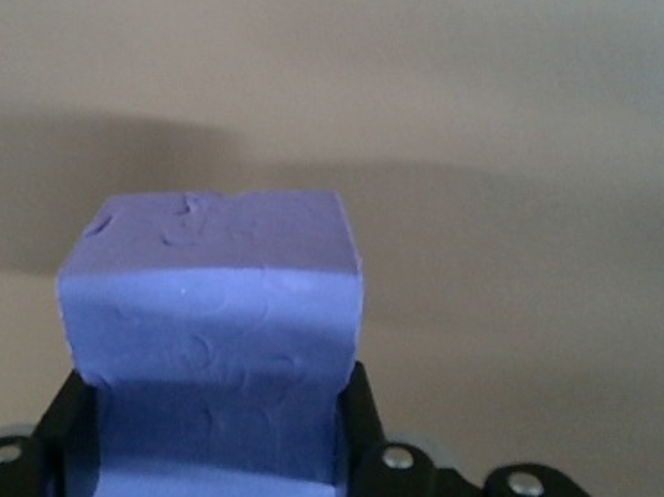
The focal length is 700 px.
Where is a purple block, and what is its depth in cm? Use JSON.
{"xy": [212, 307], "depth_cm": 13.1}
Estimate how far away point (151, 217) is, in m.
0.154
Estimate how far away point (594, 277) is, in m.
0.267
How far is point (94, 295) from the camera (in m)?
0.132
